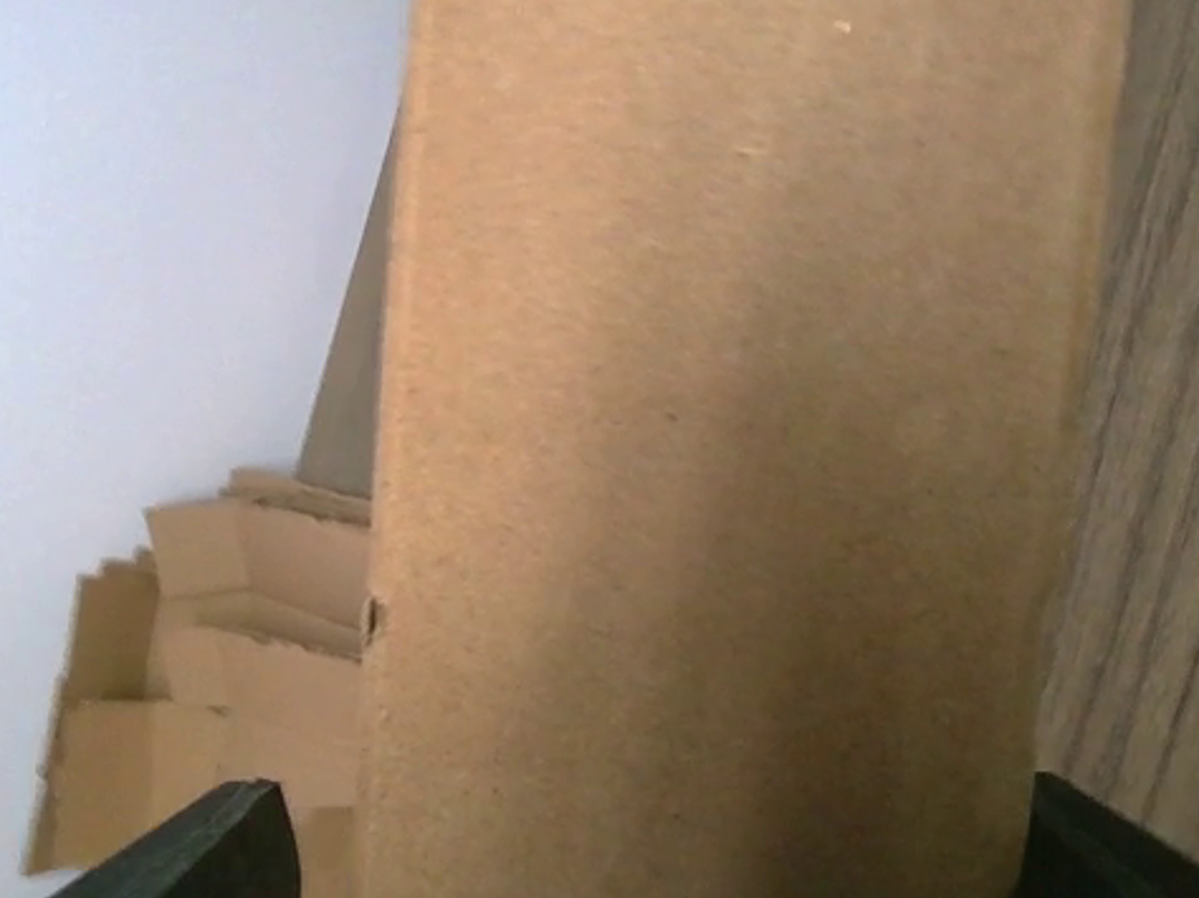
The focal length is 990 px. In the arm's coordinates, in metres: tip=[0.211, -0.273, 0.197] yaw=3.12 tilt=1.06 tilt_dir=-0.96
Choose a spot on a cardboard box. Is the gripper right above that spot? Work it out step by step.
Cardboard box: at (757, 130)
Spot straight below the gripper: (641, 835)
Offset right in the image ≈ 0.036 m
Offset up in the image ≈ 0.049 m
Image right, in the arm's axes = (cos(yaw), sin(yaw)) = (cos(3.12), sin(3.12)) = (-1.000, 0.022)
Image up, in the arm's axes = (-sin(yaw), cos(yaw)) = (-0.022, -1.000)
Move = offset right × image right + offset up × image up = 0.036 × (-1.000, 0.022) + 0.049 × (-0.022, -1.000) = (-0.037, -0.048) m
Goal = tip + move = (0.211, -0.273) + (-0.037, -0.048) = (0.174, -0.321) m
Length of the move = √((-0.037)² + (-0.048)²) = 0.061 m
Lined up (within 0.02 m)? 0.061 ≥ 0.02, so no
